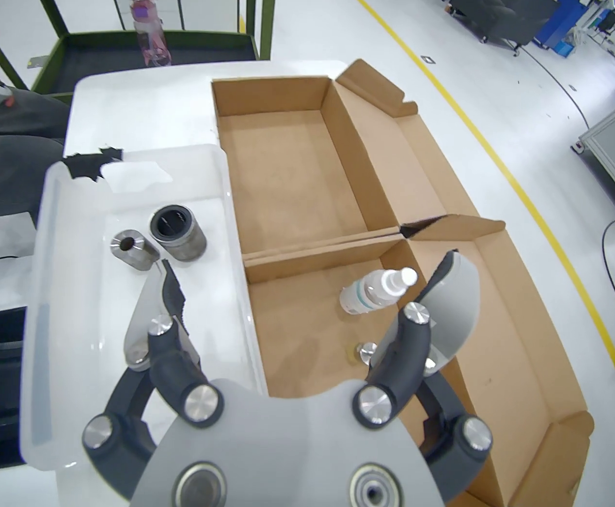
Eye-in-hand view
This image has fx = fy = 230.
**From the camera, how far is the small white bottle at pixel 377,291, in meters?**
Around 0.238 m

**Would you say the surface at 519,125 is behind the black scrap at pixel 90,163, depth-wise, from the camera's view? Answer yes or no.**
Yes

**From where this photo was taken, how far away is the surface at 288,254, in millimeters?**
Around 276 mm

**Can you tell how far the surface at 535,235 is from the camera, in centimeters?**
Around 134.5 cm

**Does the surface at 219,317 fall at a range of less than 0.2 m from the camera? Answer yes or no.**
No

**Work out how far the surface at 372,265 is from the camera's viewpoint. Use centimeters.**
Around 36.4 cm

